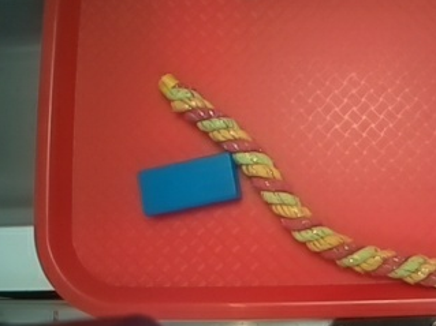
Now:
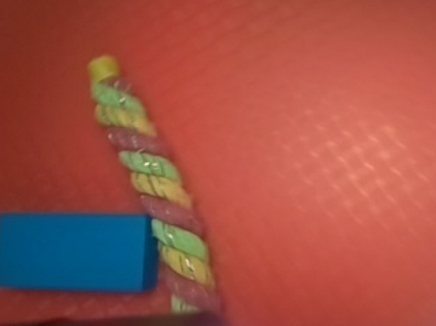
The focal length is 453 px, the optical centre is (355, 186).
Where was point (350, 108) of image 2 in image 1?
[326, 66]
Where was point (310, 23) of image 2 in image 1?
[289, 18]
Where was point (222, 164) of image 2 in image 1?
[255, 119]
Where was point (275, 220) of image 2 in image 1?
[296, 146]
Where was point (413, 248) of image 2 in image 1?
[385, 144]
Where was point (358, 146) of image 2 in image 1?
[337, 89]
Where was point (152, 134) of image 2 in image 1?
[210, 107]
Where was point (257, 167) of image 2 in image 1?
[277, 116]
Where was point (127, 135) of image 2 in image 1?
[196, 112]
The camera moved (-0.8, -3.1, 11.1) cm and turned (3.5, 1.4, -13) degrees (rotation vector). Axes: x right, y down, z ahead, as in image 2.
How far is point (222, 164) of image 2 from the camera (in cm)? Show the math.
Same point in image 1: (255, 119)
Lens distortion: small
With the camera's turn undone = (255, 119) rotated by (-3.5, -1.4, 13) degrees = (259, 125)
Parallax in y = 125 - 164 = -39 px
Pixels from centre = 125 - 186 = -61 px
Depth = (focal length * move down - pixels from centre * move ahead) / parallax = (453 * (-3.1) - (-61) * 11.1) / (-39) = (-1404.3 - (-677.1)) / (-39) = -727.2 / (-39) = 18.6 cm
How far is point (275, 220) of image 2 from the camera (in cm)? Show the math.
Same point in image 1: (296, 146)
Lens distortion: small
With the camera's turn undone = (296, 146) rotated by (-3.5, -1.4, 13) degrees = (292, 160)
Parallax in y = 160 - 220 = -60 px
Pixels from centre = 160 - 186 = -26 px
Depth = (focal length * move down - pixels from centre * move ahead) / parallax = (453 * (-3.1) - (-26) * 11.1) / (-60) = (-1404.3 - (-288.6)) / (-60) = -1115.7 / (-60) = 18.6 cm
